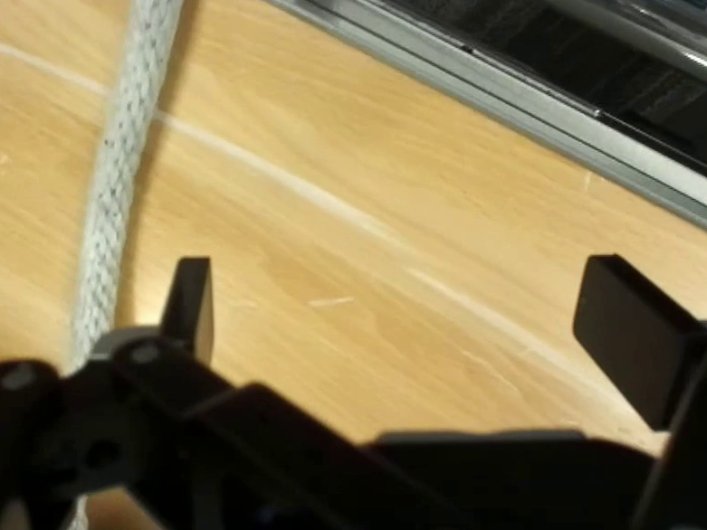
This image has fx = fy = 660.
> If I'm looking through this camera, how far away is pixel (154, 171) (inches)? Format: JSON
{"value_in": 10.7}
> Any idea how far pixel (296, 273) is from pixel (616, 335) (inches)? Format: JSON
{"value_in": 5.9}
> Depth ordering question: pixel (407, 373) in front of pixel (136, 80) relative to the camera? Format: JSON
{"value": false}
